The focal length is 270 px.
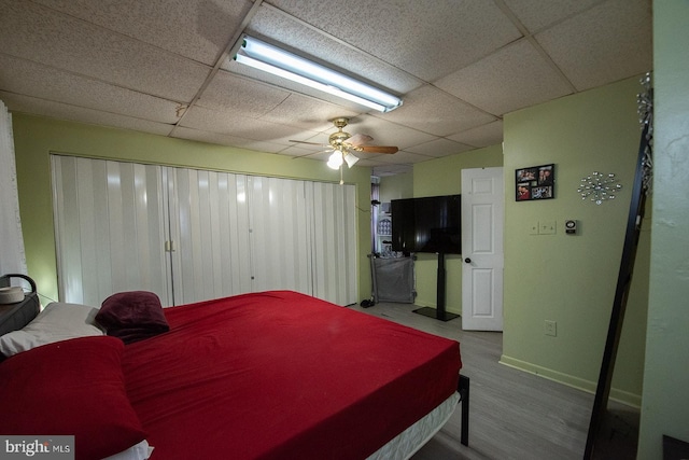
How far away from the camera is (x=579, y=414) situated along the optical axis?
6.18 ft

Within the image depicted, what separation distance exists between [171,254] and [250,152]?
60.9 inches

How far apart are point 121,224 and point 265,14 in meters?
2.59

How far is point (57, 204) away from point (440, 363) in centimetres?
343

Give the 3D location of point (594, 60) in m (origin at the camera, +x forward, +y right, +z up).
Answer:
(1.69, 1.57, 1.06)

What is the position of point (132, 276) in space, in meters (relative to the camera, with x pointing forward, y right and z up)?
(2.80, -2.20, -0.48)

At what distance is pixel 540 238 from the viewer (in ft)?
7.74

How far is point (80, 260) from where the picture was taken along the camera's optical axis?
2566 millimetres

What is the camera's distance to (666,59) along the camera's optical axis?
896 mm

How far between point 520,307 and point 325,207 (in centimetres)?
285

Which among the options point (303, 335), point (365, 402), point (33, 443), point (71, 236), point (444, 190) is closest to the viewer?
point (33, 443)

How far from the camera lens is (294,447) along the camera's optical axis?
2.92ft

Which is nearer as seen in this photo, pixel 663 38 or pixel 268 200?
pixel 663 38

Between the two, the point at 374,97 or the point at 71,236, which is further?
the point at 71,236

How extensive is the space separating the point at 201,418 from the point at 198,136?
9.28ft

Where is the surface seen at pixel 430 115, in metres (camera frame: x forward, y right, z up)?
(2.48, 0.79, 1.05)

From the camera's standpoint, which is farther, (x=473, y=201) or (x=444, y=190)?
(x=444, y=190)

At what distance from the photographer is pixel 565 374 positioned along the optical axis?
2248 mm

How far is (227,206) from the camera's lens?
3.38 metres

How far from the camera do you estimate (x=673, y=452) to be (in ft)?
2.76

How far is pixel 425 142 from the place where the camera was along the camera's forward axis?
3326 millimetres

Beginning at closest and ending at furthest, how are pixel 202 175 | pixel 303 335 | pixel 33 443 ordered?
1. pixel 33 443
2. pixel 303 335
3. pixel 202 175

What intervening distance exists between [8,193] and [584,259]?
4.29 m
